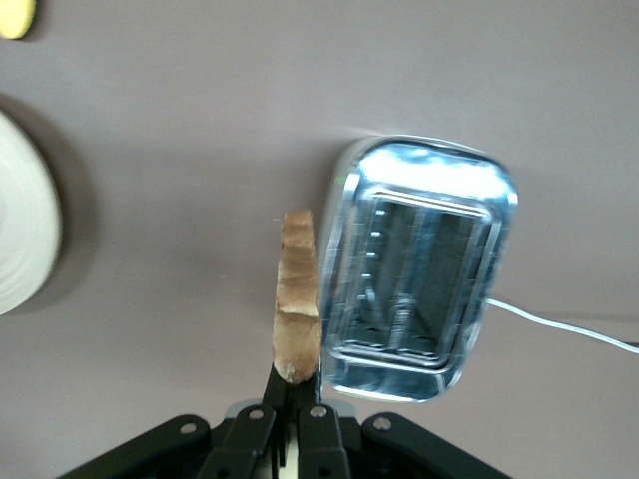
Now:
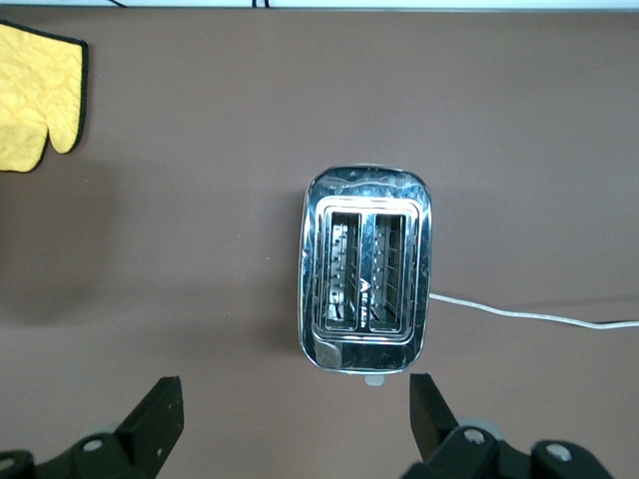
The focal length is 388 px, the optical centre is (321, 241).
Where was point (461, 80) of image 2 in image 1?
[567, 22]
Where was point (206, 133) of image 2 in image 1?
[213, 43]
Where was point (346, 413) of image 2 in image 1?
[341, 398]
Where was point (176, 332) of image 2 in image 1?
[157, 291]
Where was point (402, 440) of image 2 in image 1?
hidden
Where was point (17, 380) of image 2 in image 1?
out of view
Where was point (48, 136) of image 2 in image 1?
out of view
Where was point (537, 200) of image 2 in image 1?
[614, 197]
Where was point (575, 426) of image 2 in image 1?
[578, 439]
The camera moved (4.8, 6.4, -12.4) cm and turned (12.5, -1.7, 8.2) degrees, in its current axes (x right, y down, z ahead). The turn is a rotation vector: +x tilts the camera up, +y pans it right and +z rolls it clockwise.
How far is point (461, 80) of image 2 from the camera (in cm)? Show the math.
Match in image 1: (567, 22)
Lens distortion: small
With the camera's turn undone = (567, 22) rotated by (-12.5, 1.7, -8.2) degrees = (532, 90)
Disparity in x = 532 - 461 = 71 px
Pixels from centre = 532 - 321 = 211 px
Depth = (focal length · move right - pixels from centre · move ahead) / disparity = (388 · 4.8 - 211 · (-12.4)) / 71 = (1862.4 - (-2616.4)) / 71 = 4478.8 / 71 = 63.1 cm
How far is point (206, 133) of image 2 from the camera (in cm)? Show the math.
Match in image 1: (213, 43)
Lens distortion: small
With the camera's turn undone = (213, 43) rotated by (-12.5, 1.7, -8.2) degrees = (214, 156)
Disparity in y = 156 - 133 = 23 px
Pixels from centre = 156 - 241 = -85 px
Depth = (focal length · move down - pixels from centre · move ahead) / disparity = (388 · 6.4 - (-85) · (-12.4)) / 23 = (2483.2 - 1054) / 23 = 1429.2 / 23 = 62.1 cm
